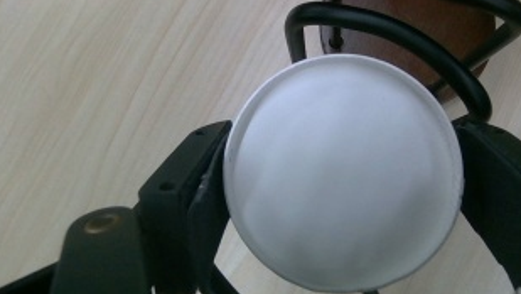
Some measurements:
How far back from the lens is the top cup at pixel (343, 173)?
0.082 meters.
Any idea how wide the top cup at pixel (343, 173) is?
0.054 meters.
